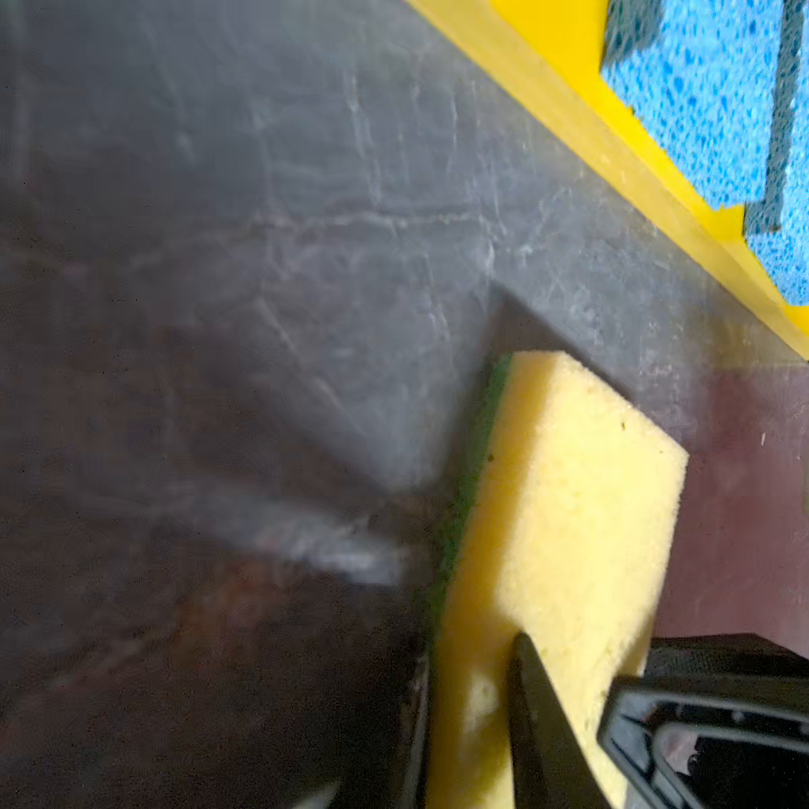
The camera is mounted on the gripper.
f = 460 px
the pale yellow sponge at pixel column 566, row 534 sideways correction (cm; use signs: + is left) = -2.1
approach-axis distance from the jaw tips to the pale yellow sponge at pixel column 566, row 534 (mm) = 14
